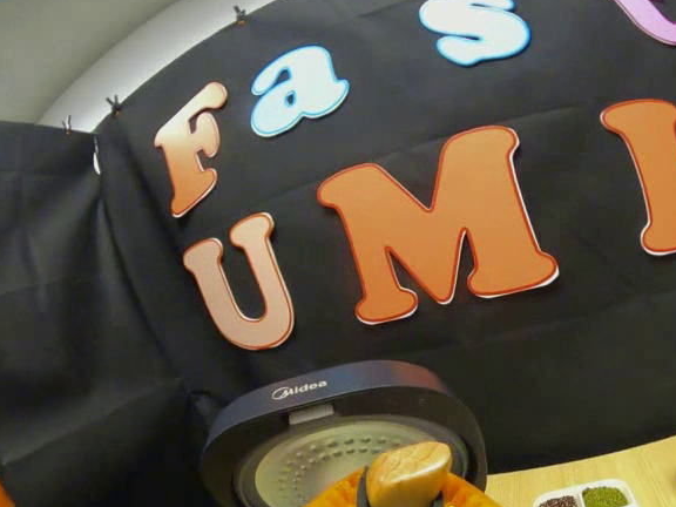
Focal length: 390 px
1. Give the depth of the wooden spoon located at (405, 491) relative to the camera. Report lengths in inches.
Estimated at 3.7 inches.
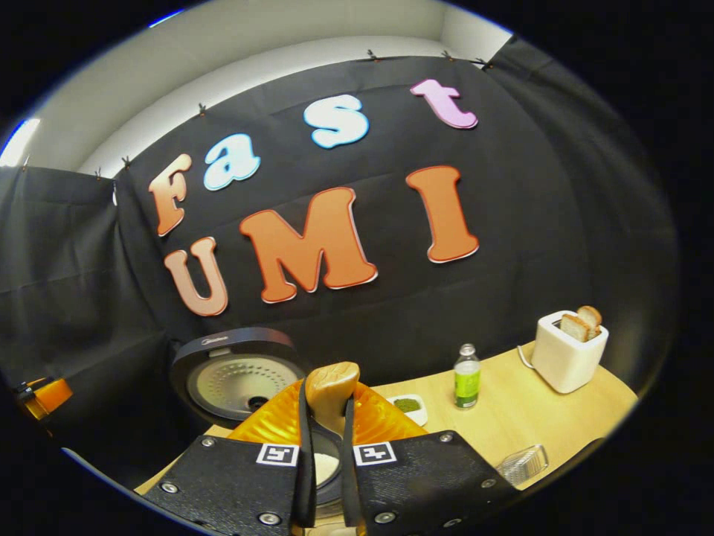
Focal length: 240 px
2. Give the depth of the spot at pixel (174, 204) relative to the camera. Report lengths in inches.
Estimated at 27.7 inches.
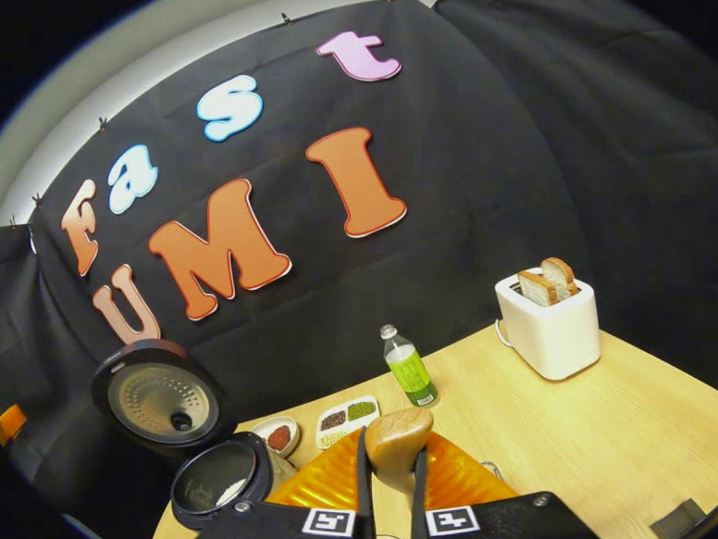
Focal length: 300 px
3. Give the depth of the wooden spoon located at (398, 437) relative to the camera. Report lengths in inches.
Estimated at 4.0 inches.
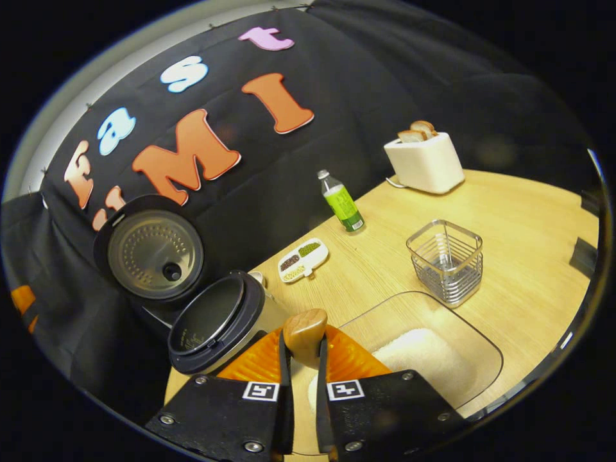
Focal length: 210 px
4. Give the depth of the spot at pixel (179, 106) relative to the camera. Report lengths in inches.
Estimated at 20.8 inches.
